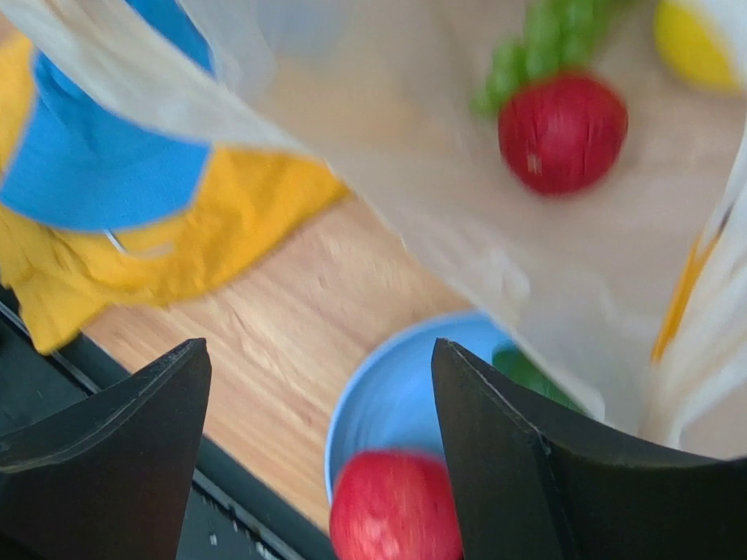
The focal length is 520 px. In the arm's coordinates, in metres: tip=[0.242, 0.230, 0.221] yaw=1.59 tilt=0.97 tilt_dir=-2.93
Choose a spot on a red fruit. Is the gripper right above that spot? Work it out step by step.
Red fruit: at (563, 131)
Spot straight below the gripper: (405, 333)
Offset right in the picture ≈ 0.088 m
Offset up in the picture ≈ 0.102 m
Picture right, in the arm's axes = (cos(yaw), sin(yaw)) = (cos(1.59), sin(1.59)) = (-0.019, 1.000)
Picture up, in the arm's axes = (-sin(yaw), cos(yaw)) = (-1.000, -0.019)
Move = offset right * picture right + offset up * picture up = 0.088 * (-0.019, 1.000) + 0.102 * (-1.000, -0.019) = (-0.104, 0.086) m
Target = tip + move = (0.242, 0.230) + (-0.104, 0.086) = (0.138, 0.316) m
Distance to move = sqrt((-0.104)^2 + 0.086^2) = 0.135 m
Lined up (within 0.02 m)? 0.135 >= 0.02, so no
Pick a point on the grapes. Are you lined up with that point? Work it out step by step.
Grapes: at (538, 42)
Spot straight below the gripper: (405, 333)
Offset right in the picture ≈ 0.081 m
Offset up in the picture ≈ 0.163 m
Picture right, in the arm's axes = (cos(yaw), sin(yaw)) = (cos(1.59), sin(1.59)) = (-0.019, 1.000)
Picture up, in the arm's axes = (-sin(yaw), cos(yaw)) = (-1.000, -0.019)
Move = offset right * picture right + offset up * picture up = 0.081 * (-0.019, 1.000) + 0.163 * (-1.000, -0.019) = (-0.165, 0.078) m
Target = tip + move = (0.242, 0.230) + (-0.165, 0.078) = (0.077, 0.308) m
Distance to move = sqrt((-0.165)^2 + 0.078^2) = 0.183 m
Lined up (within 0.02 m)? 0.183 >= 0.02, so no
